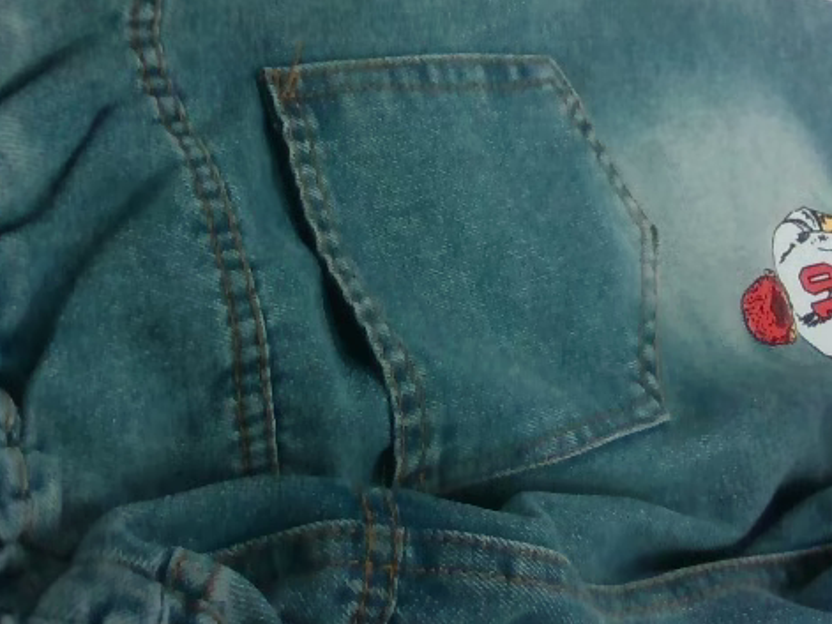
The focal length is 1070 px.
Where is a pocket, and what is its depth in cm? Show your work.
Pixel: (486, 244)
Edges: (423, 56), (557, 459)
Size in the image = √((557 - 423)² + (459 - 56)²) = 425 px
True size ≈ 11.4 cm
Depth = focal length × true size / size in the image = 1070 × 11.4 / 425 = 28.7 cm
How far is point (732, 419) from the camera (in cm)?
31.8
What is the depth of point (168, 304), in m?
0.221
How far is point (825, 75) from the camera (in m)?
0.422
